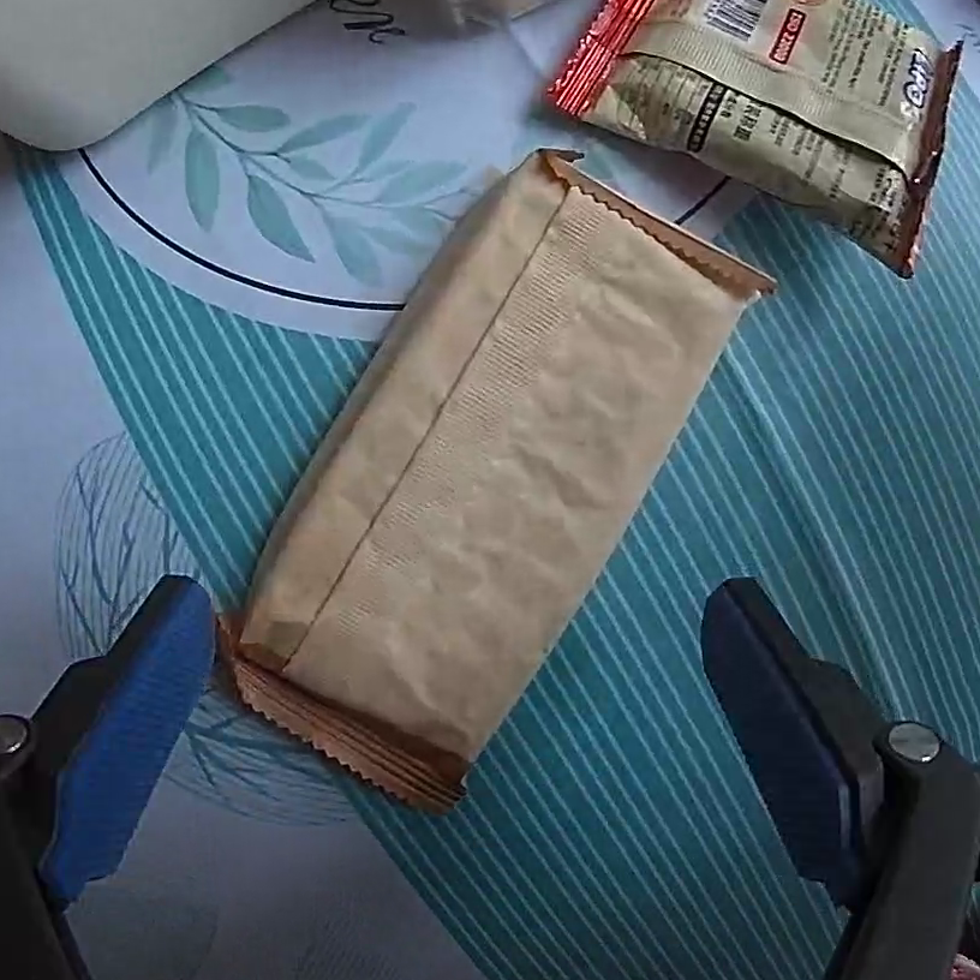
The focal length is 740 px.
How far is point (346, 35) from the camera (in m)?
0.154
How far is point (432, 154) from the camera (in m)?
0.152
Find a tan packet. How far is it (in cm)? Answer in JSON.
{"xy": [477, 482], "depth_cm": 13.4}
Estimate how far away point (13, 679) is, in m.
0.147
